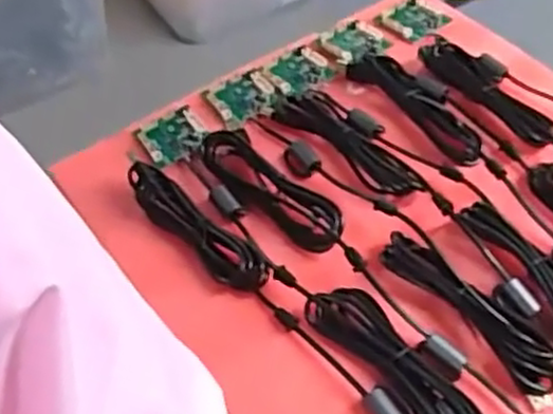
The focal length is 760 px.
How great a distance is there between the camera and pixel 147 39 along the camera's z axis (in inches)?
70.26

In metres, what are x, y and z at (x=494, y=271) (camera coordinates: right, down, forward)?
(0.165, 0.049, 0.583)

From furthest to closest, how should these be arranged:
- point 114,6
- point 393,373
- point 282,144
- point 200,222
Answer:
1. point 114,6
2. point 282,144
3. point 200,222
4. point 393,373

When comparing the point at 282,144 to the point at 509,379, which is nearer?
the point at 509,379

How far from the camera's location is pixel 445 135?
0.656 meters

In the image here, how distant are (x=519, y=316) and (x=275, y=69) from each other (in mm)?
335

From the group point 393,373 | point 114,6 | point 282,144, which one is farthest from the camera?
point 114,6

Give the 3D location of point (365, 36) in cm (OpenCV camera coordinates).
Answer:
(8.8, -17.0, 76.1)

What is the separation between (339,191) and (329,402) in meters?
0.181

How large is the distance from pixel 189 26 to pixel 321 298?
4.224 feet

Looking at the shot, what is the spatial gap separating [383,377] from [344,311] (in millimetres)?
55

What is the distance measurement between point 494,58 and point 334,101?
6.41 inches

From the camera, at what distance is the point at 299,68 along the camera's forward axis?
736 mm

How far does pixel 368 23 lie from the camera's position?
780 millimetres

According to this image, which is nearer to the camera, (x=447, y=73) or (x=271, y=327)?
(x=271, y=327)

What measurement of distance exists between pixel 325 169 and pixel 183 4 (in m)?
1.160

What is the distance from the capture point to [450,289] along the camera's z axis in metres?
0.547

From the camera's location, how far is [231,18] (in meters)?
1.679

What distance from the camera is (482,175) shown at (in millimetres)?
625

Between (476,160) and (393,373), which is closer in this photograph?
(393,373)

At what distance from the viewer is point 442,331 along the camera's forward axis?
0.549 metres

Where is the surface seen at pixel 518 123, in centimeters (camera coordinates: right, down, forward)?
(20.8, -7.2, 66.2)

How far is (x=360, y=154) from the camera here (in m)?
0.642
